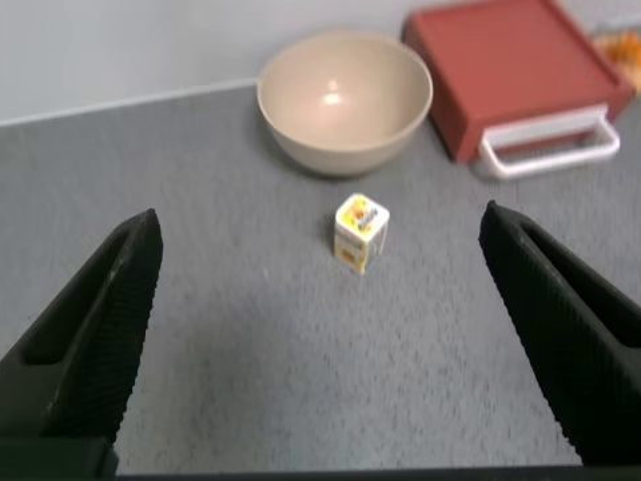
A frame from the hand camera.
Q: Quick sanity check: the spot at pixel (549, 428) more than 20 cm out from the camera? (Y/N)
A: Y
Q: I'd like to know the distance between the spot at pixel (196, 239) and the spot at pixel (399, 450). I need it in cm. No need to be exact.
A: 31 cm
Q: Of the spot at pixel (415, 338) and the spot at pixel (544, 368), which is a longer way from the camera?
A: the spot at pixel (415, 338)
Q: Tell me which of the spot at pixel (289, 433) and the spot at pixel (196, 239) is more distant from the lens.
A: the spot at pixel (196, 239)
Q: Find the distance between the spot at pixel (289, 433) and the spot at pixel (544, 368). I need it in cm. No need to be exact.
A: 35 cm
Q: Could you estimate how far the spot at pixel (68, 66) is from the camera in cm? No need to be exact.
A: 56 cm
